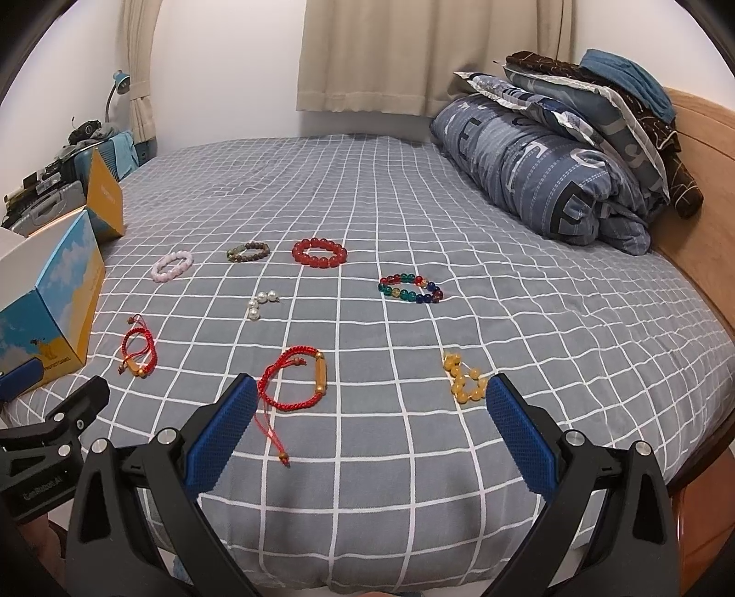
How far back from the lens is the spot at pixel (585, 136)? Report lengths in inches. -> 15.0 in.
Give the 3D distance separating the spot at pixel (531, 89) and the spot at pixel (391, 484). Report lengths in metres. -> 0.956 m.
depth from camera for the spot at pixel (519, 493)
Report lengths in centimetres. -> 14.3 cm.
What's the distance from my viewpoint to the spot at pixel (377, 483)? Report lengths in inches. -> 6.0 in.
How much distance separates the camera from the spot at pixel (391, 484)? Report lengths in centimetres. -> 15.4 cm.
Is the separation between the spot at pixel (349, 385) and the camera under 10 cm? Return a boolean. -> False
